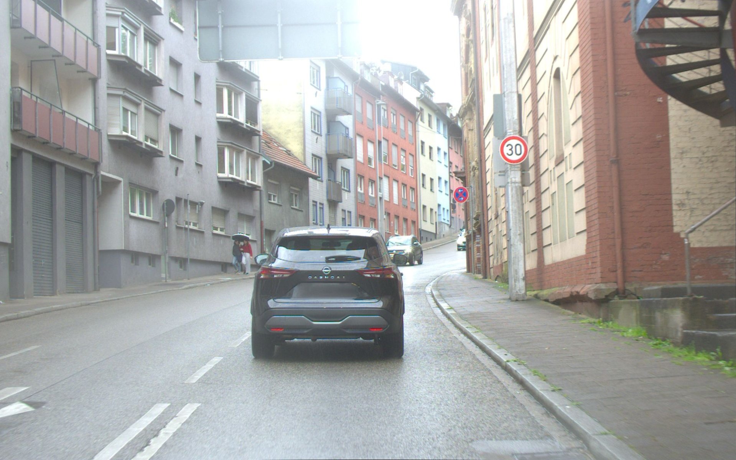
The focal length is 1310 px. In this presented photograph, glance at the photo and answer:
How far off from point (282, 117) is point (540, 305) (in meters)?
49.6

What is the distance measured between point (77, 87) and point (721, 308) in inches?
1196

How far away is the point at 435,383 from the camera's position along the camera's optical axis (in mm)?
14408

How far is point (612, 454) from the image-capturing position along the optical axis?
901 cm

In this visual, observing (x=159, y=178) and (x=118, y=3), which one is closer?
(x=118, y=3)

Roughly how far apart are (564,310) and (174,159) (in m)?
27.7

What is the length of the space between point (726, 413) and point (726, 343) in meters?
4.13

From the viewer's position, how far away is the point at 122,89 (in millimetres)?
44689

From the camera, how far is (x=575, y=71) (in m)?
23.1

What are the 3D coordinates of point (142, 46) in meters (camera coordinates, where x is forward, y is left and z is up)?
(46.15, 7.91, 6.39)

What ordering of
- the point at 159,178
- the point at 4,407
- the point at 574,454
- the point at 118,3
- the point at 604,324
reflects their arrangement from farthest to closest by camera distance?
the point at 159,178 → the point at 118,3 → the point at 604,324 → the point at 4,407 → the point at 574,454

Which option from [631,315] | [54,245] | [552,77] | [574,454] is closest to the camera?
[574,454]

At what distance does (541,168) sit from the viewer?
2702 cm

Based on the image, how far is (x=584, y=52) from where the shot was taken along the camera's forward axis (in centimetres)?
2184

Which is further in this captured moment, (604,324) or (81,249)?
(81,249)

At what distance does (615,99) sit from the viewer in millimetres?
19687

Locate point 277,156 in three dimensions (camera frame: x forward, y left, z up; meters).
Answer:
(66.48, 4.60, 3.69)

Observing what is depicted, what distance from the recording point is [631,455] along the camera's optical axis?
902 centimetres

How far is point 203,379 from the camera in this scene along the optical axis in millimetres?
14558

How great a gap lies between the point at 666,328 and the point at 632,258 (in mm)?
3492

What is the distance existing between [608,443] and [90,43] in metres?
33.2

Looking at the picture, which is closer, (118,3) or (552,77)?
(552,77)

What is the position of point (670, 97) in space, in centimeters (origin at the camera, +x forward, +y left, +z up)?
(1850, -426, 186)
